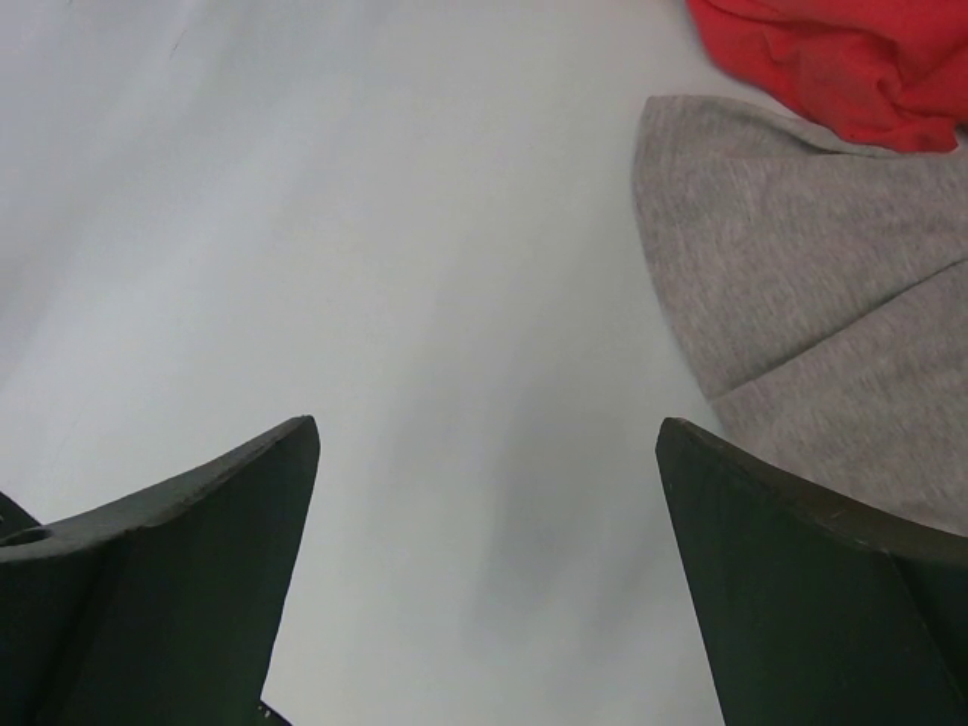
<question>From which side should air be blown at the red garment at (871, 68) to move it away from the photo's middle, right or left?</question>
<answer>Left.</answer>
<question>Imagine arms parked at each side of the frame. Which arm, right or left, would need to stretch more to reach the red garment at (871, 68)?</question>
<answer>Left.</answer>
